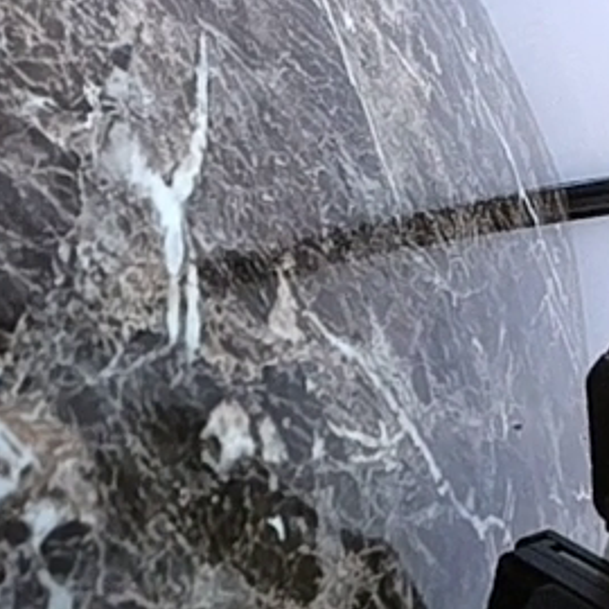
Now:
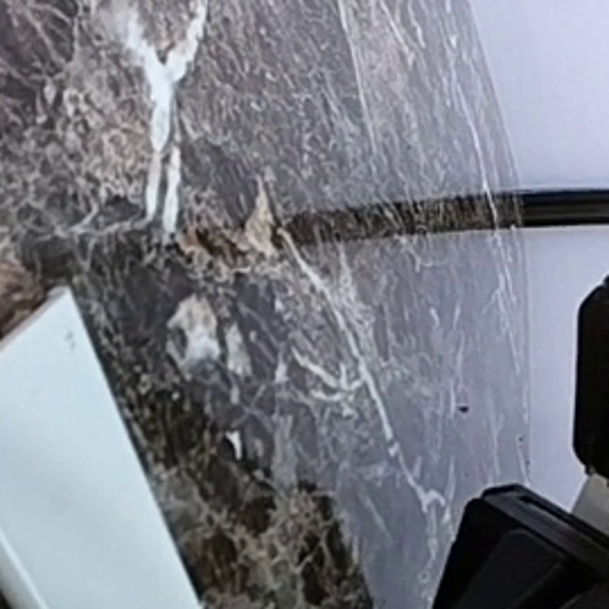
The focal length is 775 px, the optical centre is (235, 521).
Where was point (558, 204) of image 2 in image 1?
[602, 193]
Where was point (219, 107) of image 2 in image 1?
[231, 210]
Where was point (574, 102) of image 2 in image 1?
[604, 92]
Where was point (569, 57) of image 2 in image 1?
[593, 48]
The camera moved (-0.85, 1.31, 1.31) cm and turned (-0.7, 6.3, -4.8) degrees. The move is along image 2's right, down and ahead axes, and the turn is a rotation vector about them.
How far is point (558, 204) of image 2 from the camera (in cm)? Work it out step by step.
In image 1: (602, 193)
Lens distortion: too large to triangulate
Depth ≈ 74.4 cm
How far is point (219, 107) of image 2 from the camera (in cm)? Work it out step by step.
In image 1: (231, 210)
Lens distortion: too large to triangulate
Depth ≈ 12.7 cm
